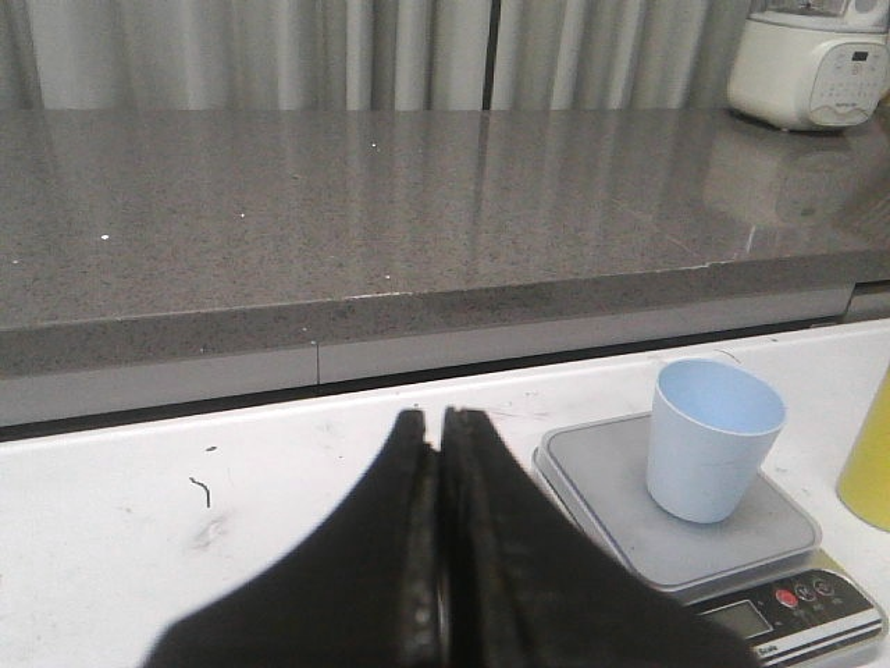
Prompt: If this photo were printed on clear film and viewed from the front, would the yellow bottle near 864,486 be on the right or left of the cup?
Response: right

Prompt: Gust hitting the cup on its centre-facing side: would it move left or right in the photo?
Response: right

